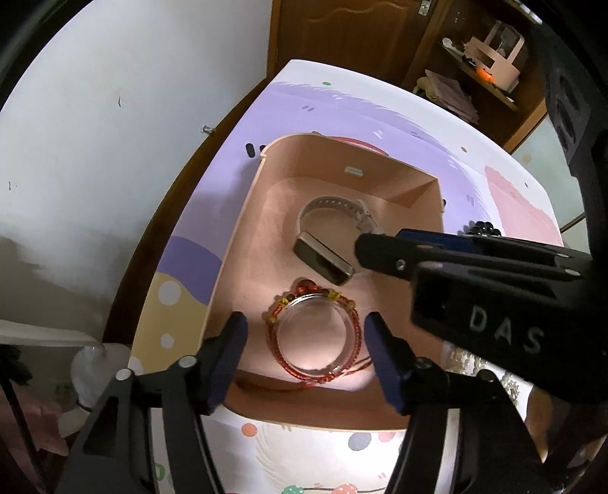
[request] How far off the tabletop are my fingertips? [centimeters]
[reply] 1.9
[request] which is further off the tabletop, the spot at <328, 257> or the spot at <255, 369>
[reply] spot at <328, 257>
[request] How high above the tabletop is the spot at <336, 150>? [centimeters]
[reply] 3.9
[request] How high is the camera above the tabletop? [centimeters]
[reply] 15.2
